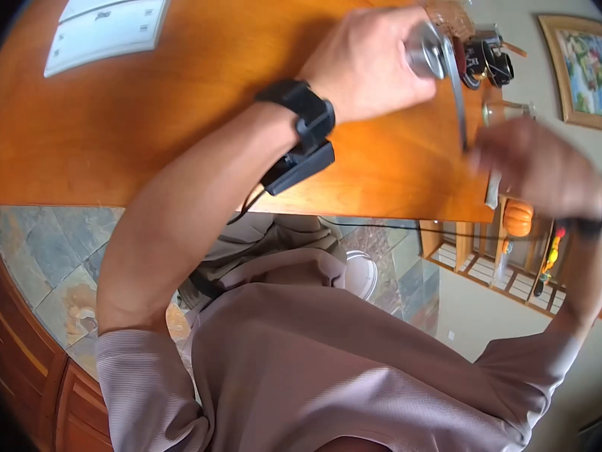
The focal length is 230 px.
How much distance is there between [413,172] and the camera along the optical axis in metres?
0.307

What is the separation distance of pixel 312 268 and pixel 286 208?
0.205m

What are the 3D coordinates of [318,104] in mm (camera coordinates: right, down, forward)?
(11, -82, 142)

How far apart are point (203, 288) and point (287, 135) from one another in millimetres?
286

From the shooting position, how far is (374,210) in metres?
0.292

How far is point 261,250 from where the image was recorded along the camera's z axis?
38.7 centimetres

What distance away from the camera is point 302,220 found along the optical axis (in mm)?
455

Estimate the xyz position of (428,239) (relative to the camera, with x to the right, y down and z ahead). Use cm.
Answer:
(93.5, 10.1, 151.3)

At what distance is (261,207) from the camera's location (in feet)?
0.738

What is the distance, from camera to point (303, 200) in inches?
9.55

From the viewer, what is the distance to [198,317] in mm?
337

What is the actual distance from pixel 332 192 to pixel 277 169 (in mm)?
87

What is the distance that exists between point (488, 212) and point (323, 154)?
0.591m

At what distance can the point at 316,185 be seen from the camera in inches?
9.62

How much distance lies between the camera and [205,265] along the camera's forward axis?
1.122ft

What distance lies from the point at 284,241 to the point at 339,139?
22.5cm

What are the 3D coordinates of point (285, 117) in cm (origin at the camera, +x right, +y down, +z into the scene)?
(-1.1, -7.2, 14.1)
